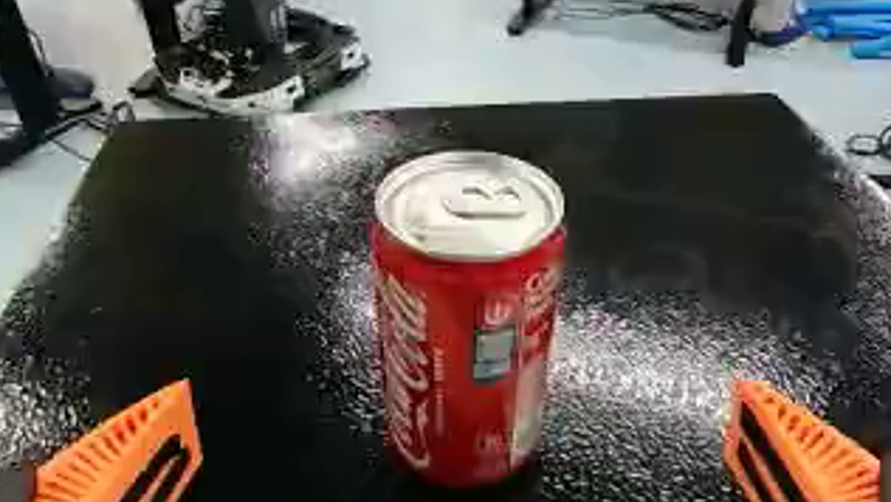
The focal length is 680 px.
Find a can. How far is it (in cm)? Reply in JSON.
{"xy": [469, 224], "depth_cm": 18.9}
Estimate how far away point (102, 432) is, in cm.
15.0
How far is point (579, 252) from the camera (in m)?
0.346
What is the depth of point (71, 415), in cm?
25.7
